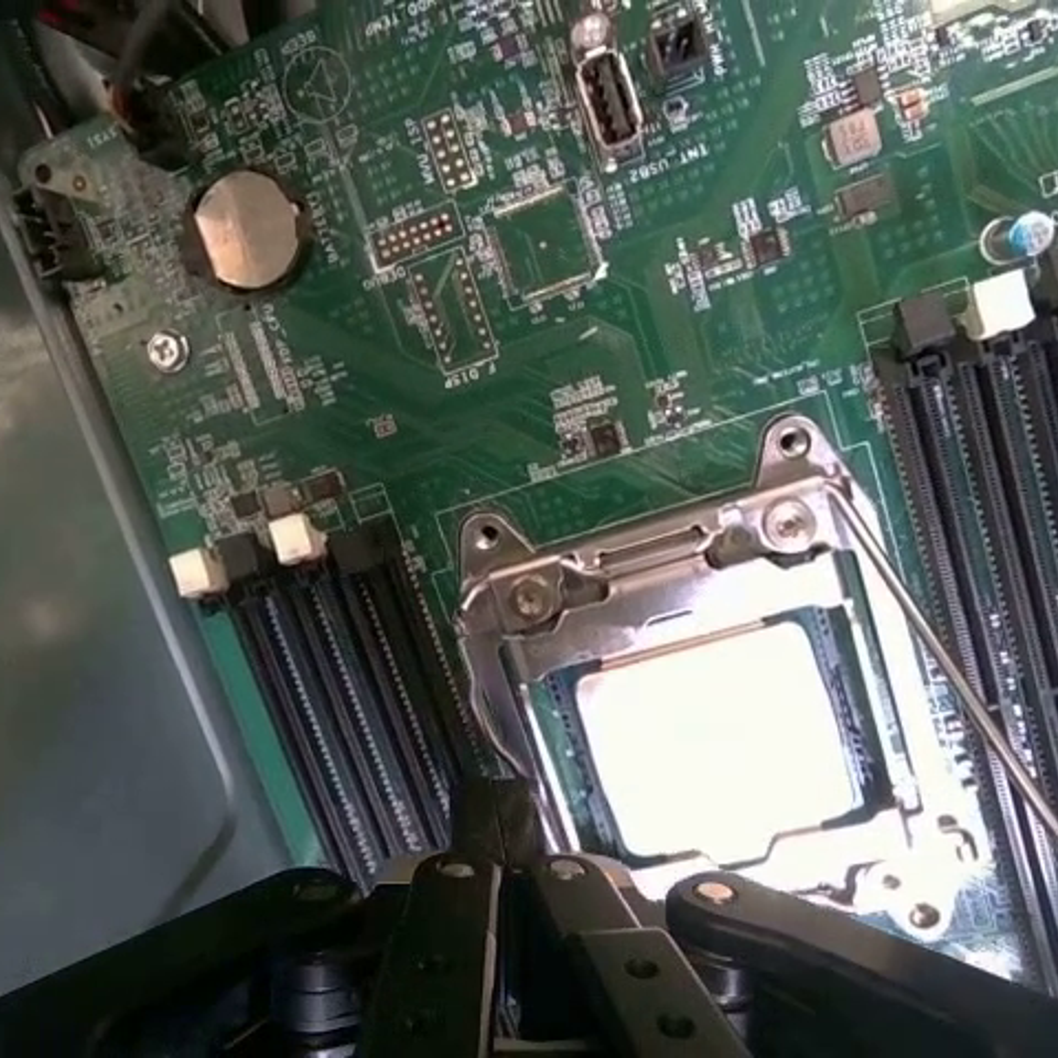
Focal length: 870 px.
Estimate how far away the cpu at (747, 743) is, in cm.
15.6
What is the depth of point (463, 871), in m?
0.107
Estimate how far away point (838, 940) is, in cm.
9.0
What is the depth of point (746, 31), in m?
0.138
